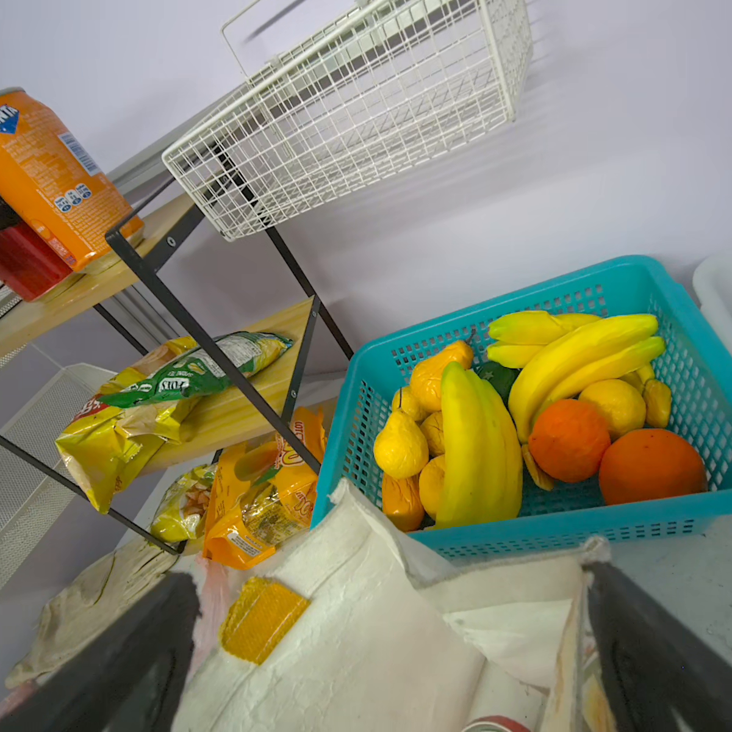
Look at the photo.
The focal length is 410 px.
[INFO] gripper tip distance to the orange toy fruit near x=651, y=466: 0.298 meters
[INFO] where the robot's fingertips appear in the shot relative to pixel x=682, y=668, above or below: above
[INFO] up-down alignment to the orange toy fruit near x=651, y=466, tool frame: down: 0.123 meters
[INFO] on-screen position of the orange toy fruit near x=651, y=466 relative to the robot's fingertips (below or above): above
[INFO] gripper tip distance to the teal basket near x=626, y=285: 0.430 meters
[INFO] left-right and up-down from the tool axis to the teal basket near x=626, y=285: right: 0.254 meters, down: 0.044 meters
